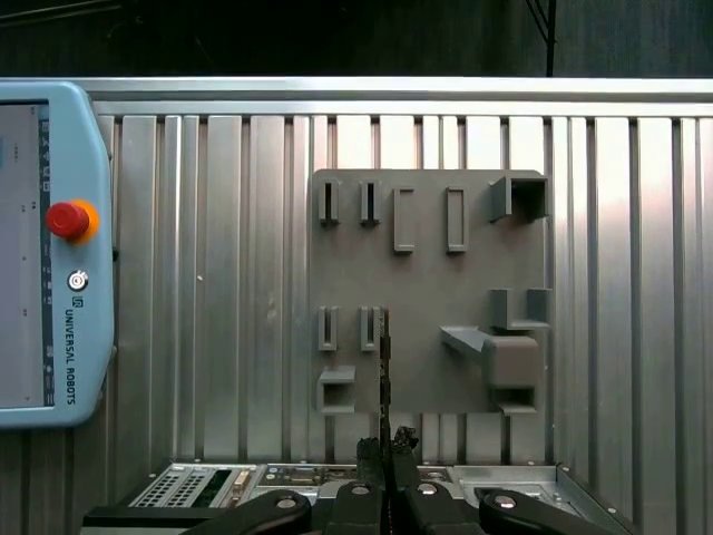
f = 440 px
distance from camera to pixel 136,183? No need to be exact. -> The camera is 0.40 m from pixel 136,183.
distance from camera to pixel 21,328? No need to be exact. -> The camera is 0.37 m from pixel 21,328.
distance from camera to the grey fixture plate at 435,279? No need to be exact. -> The camera is 0.39 m from the grey fixture plate at 435,279.
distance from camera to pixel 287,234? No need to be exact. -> The camera is 0.40 m from pixel 287,234.
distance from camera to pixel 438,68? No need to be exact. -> The camera is 1.23 m from pixel 438,68.
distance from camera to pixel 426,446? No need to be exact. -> The camera is 0.40 m from pixel 426,446.
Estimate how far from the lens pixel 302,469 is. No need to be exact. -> I'd say 0.37 m.
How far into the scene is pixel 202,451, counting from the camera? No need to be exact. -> 0.40 m or so.
